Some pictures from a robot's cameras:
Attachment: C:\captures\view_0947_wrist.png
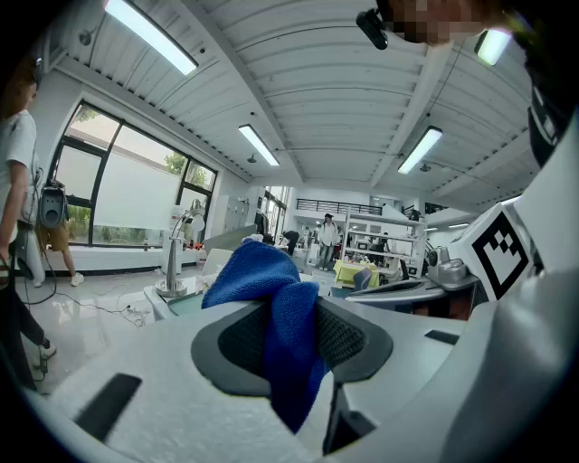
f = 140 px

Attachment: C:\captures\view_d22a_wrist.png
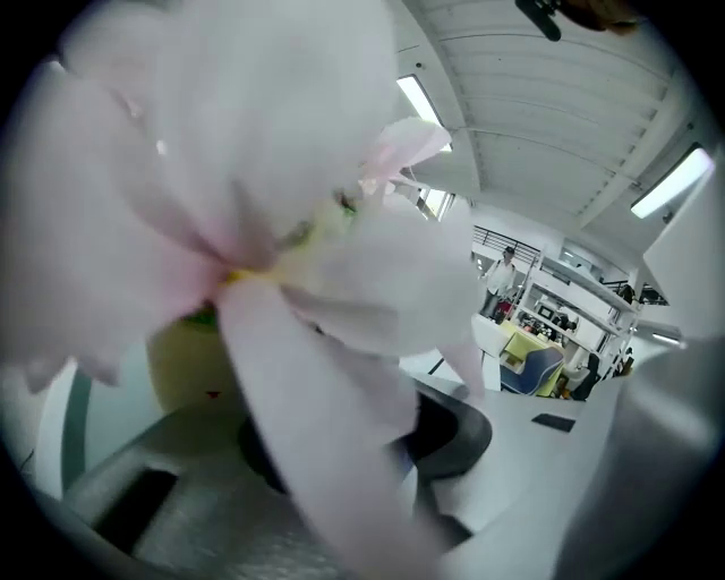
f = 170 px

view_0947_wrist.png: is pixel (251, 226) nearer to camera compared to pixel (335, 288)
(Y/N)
N
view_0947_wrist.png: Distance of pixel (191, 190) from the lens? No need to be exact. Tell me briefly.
Measured from the camera, pixel (191, 190) is 2.7 metres away.
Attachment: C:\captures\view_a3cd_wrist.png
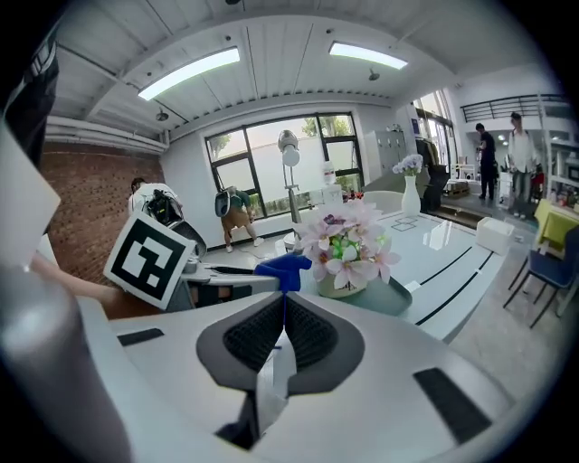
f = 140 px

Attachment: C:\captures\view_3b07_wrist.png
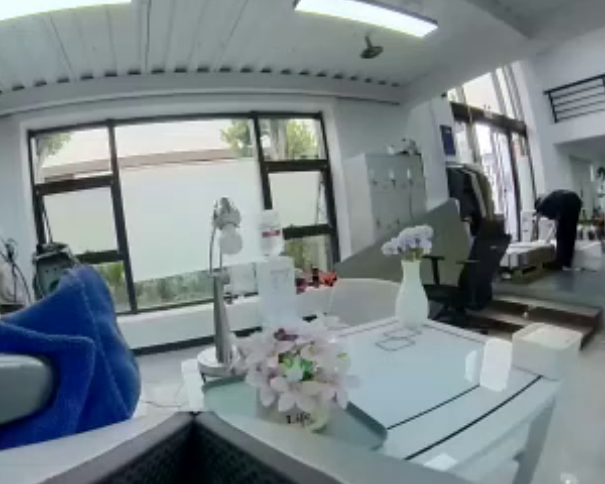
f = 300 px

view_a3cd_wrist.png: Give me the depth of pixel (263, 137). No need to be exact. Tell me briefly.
Looking through the camera, pixel (263, 137) is about 2.6 metres away.
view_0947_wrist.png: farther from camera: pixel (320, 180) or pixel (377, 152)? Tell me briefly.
Measured from the camera, the farther of pixel (320, 180) and pixel (377, 152) is pixel (320, 180).
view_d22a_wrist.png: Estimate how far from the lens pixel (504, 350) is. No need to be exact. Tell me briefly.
Relative to the camera, pixel (504, 350) sits at a depth of 1.3 metres.
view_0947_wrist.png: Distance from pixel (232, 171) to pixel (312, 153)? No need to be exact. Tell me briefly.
From pixel (312, 153) to pixel (232, 171) it is 2.2 metres.
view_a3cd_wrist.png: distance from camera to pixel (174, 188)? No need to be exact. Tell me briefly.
Pixel (174, 188) is at a depth of 2.5 metres.
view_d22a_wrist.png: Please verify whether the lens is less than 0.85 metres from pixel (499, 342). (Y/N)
Y
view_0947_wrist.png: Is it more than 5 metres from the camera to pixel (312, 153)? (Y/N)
N
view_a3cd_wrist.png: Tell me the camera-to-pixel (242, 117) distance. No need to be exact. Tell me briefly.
Seen from the camera, pixel (242, 117) lies at a depth of 2.2 metres.
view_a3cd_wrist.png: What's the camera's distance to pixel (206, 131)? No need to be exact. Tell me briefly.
The distance between the lens and pixel (206, 131) is 2.2 metres.
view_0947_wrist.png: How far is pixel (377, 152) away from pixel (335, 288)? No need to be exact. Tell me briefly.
As the crow flies, pixel (377, 152) to pixel (335, 288) is 2.5 metres.
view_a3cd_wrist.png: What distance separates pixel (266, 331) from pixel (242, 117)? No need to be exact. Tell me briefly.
A string stretched from pixel (266, 331) to pixel (242, 117) would measure 3.3 metres.
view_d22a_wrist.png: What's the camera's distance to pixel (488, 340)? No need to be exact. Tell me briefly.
Measured from the camera, pixel (488, 340) is 0.4 metres away.
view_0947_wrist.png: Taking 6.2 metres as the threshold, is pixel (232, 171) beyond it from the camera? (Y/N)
N
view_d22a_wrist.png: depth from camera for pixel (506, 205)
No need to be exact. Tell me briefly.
The distance between the lens and pixel (506, 205) is 2.3 metres.
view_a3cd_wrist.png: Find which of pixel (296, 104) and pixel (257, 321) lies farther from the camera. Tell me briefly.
Comparing pixel (257, 321) and pixel (296, 104), the more distant object is pixel (296, 104).
